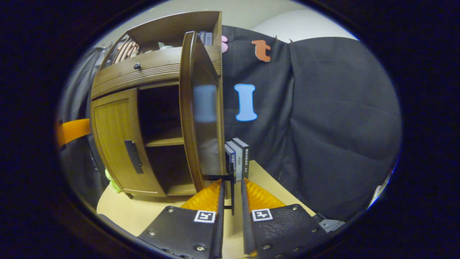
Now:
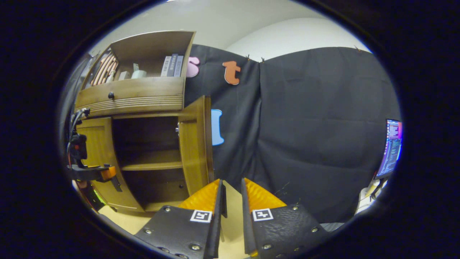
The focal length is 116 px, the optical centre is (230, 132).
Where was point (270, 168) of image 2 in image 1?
[301, 150]
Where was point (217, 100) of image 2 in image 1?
[249, 75]
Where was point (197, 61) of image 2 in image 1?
[225, 39]
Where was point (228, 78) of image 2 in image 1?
[259, 55]
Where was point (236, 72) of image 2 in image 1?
[266, 50]
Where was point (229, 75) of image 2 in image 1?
[260, 53]
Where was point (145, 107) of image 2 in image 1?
[177, 74]
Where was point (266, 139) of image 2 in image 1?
[299, 119]
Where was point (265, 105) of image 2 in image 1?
[298, 83]
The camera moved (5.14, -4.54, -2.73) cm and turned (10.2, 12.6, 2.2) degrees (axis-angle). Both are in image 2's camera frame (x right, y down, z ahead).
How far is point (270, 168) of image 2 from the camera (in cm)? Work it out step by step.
Same point in image 1: (301, 150)
Lens distortion: too large to triangulate
Estimated depth ≈ 83.4 cm
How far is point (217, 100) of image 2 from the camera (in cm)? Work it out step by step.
Same point in image 1: (249, 75)
Lens distortion: too large to triangulate
Estimated depth ≈ 87.7 cm
